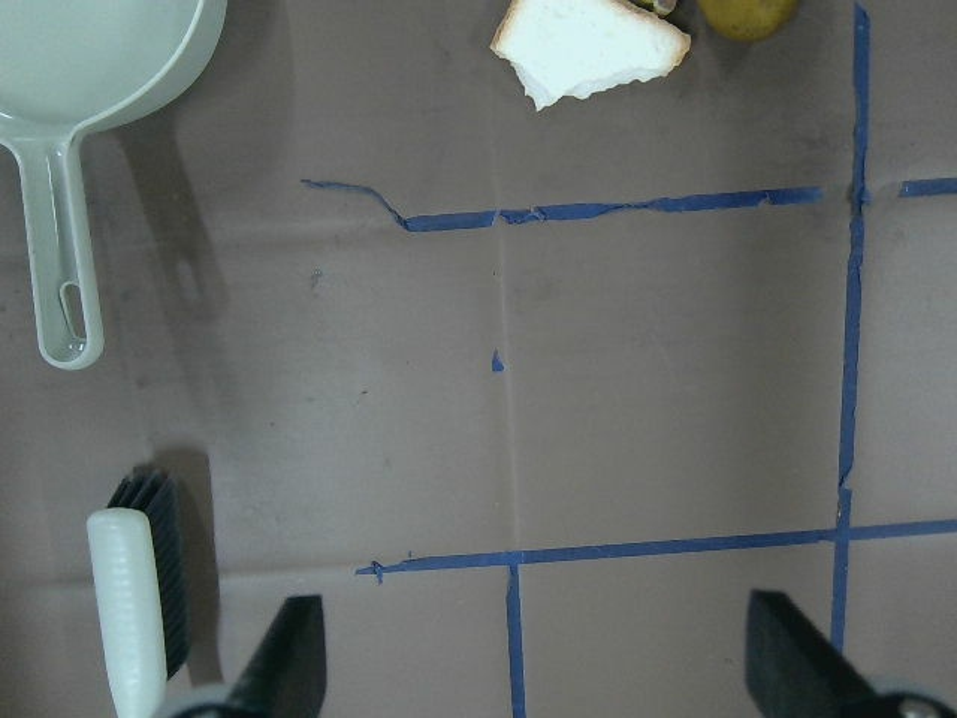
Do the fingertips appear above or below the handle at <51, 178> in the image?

In the image, the fingertips are below the handle at <51, 178>.

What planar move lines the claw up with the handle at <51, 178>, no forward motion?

That's 248 mm left and 131 mm up.

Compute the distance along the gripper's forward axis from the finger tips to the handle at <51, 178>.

Roughly 235 mm ahead of the tips.

